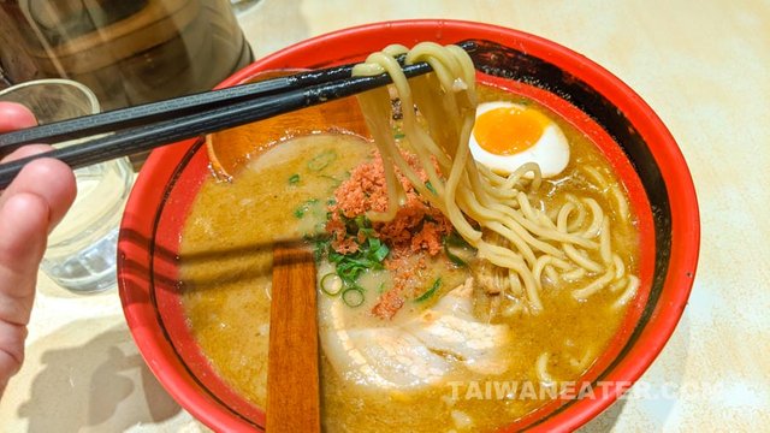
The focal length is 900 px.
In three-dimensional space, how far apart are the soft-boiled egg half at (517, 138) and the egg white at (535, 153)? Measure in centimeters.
1.1cm.

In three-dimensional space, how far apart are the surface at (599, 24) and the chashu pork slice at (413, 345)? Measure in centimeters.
22.7cm.

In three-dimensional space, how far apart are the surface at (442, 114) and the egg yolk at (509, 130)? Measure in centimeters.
7.0cm.

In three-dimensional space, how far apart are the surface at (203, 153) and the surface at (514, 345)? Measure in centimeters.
15.9cm.

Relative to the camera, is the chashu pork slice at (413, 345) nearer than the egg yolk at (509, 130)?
Yes.

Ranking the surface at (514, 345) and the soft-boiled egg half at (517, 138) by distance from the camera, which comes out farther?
The soft-boiled egg half at (517, 138).

